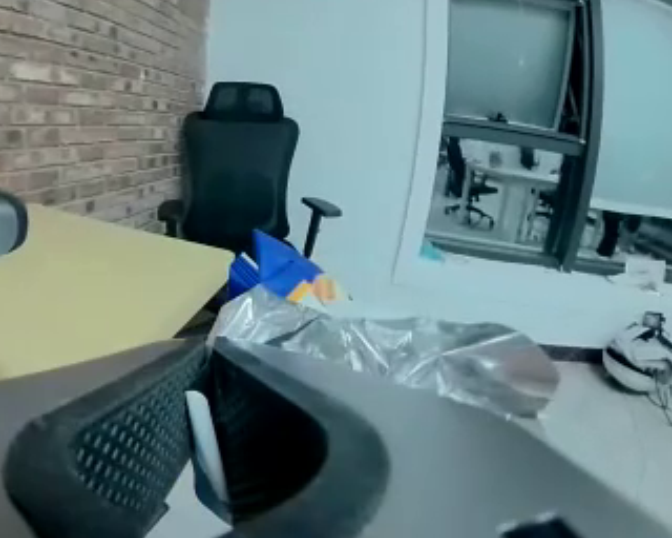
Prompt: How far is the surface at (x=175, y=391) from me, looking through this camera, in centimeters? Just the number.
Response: 8.9

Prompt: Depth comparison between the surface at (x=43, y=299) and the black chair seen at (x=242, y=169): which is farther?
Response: black chair seen at (x=242, y=169)

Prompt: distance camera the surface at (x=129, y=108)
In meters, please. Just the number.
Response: 0.822

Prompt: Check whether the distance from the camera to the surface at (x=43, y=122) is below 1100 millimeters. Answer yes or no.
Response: Yes

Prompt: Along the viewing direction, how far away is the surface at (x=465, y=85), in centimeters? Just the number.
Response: 163.0

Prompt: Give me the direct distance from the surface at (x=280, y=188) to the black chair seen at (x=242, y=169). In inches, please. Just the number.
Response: 7.5

